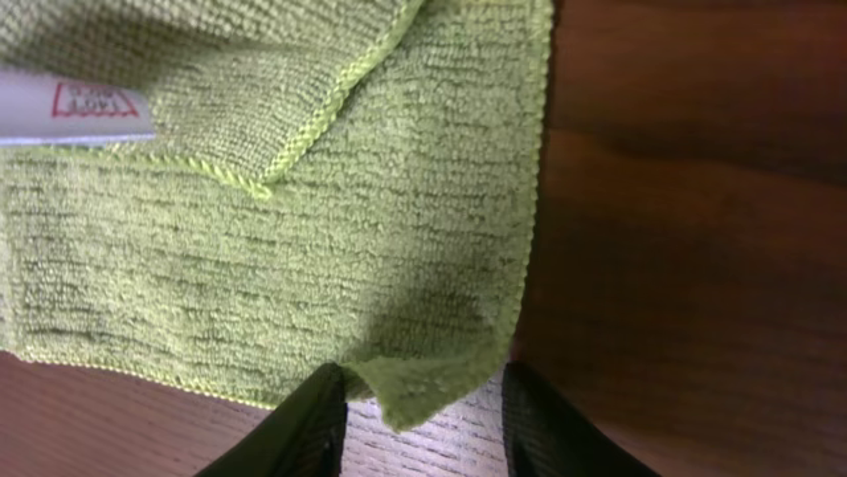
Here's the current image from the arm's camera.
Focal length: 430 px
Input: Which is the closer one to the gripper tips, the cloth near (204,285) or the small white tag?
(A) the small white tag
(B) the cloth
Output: B
